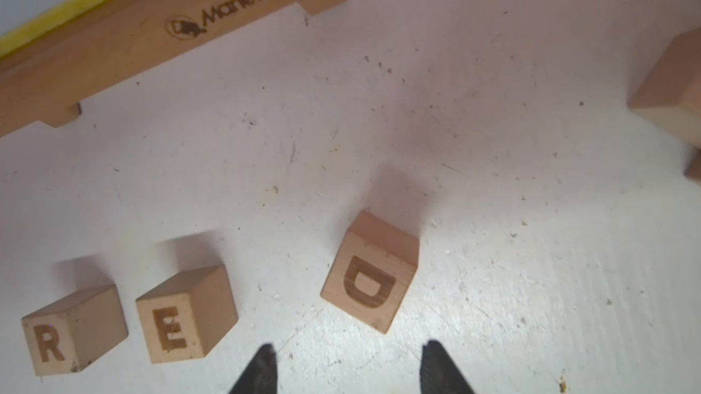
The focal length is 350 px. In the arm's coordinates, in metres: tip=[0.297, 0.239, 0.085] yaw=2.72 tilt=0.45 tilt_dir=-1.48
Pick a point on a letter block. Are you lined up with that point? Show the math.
Letter block: at (375, 266)
Where the gripper would land: (382, 291)
Offset right in the image ≈ -0.003 m
Offset up in the image ≈ 0.010 m
Image right, in the arm's axes = (cos(yaw), sin(yaw)) = (cos(2.72), sin(2.72)) = (-0.912, 0.409)
Image up, in the arm's axes = (-sin(yaw), cos(yaw)) = (-0.409, -0.912)
Move = offset right · image right + offset up · image up = -0.003 · (-0.912, 0.409) + 0.010 · (-0.409, -0.912) = (-0.001, -0.010) m
Target = tip + move = (0.297, 0.239) + (-0.001, -0.010) = (0.296, 0.229) m
Length of the move = √((-0.001)² + (-0.010)²) = 0.010 m
Lined up (within 0.02 m)? 0.010 < 0.02, so yes
